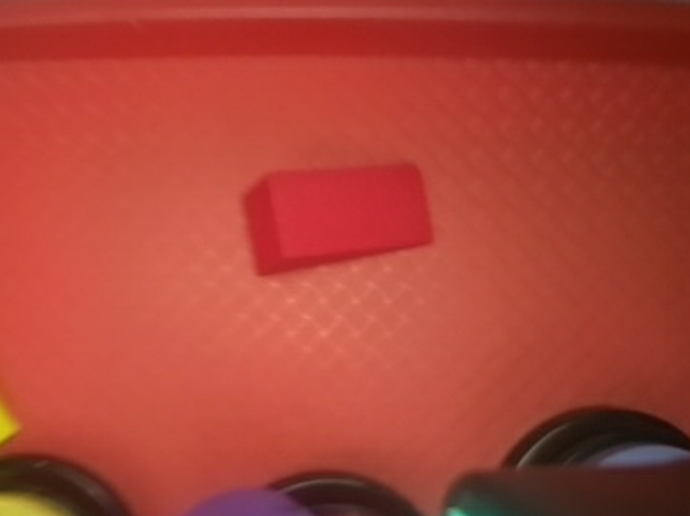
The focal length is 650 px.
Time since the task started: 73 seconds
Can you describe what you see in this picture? A slightly blurry view shows a red block lying on a textured reddish surface with a raised edge, with some dark rounded shapes and bits of yellow, purple and green along the bottom.
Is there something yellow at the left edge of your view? Yes, there is something yellow at the left edge.
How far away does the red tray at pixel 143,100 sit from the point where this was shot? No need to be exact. 235 millimeters
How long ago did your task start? The task started 73 seconds ago.
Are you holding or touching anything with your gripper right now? I don't appear to be holding or touching anything.
